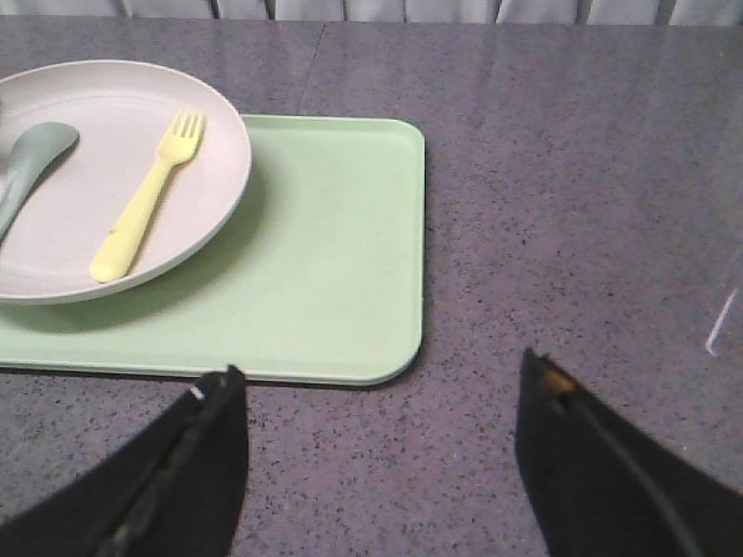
In the photo, the grey-green spoon @ column 44, row 141 is found to the left of the gripper.
Along where the gripper points, the separation between its tips and the fork @ column 114, row 257 is 282 mm.
Measured from the fingertips, the tray @ column 302, row 294 is 277 mm away.
The distance from the camera to the grey-green spoon @ column 44, row 141 comes out to 463 mm.
From the hand's current position, the fork @ column 114, row 257 is to the left.
